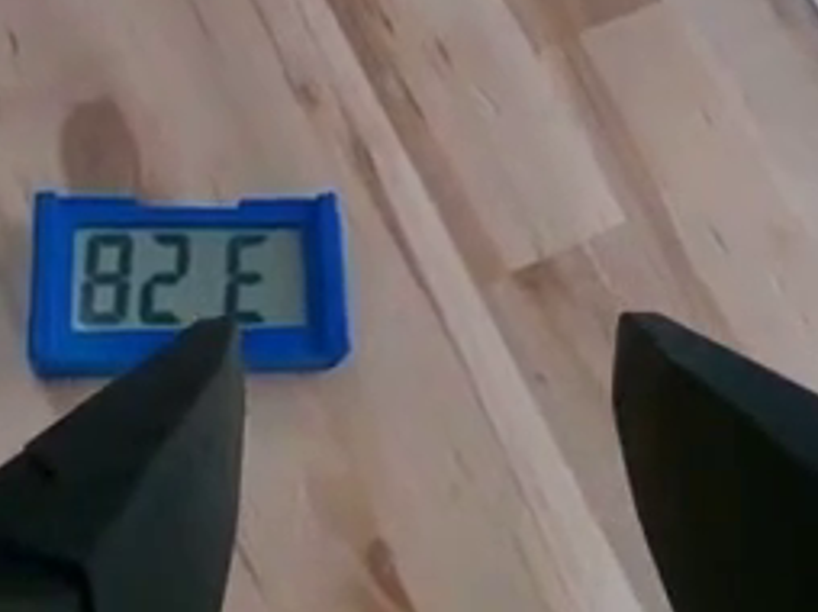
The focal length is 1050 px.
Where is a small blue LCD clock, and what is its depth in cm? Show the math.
Position in the image: (191, 285)
Edges: (30, 285), (346, 285)
Span in pixels = 346 - 30 = 316 px
Physical span: about 6.2 cm
Distance from the camera = focal length * physical span / span in pixels = 1050 * 6.2 / 316 = 20.6 cm
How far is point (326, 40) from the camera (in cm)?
25.2
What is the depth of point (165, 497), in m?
0.073
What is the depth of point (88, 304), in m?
0.203
